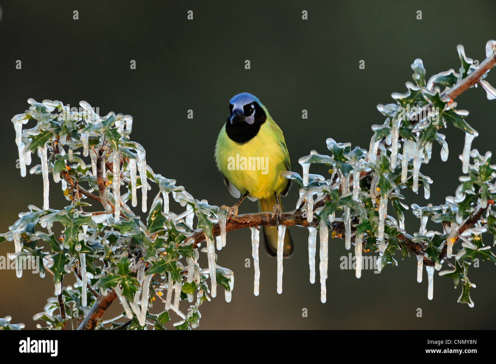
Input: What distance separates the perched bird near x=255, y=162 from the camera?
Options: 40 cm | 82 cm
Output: 82 cm
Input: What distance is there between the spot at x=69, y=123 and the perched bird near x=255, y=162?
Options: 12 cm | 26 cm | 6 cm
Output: 26 cm
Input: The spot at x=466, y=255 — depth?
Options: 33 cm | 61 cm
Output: 61 cm
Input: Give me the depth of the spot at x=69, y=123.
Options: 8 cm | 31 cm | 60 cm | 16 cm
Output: 60 cm
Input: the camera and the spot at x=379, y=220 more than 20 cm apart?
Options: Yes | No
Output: Yes
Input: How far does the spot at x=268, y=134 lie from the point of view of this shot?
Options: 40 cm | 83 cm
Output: 83 cm
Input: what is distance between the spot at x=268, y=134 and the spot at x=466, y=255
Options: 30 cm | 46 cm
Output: 30 cm
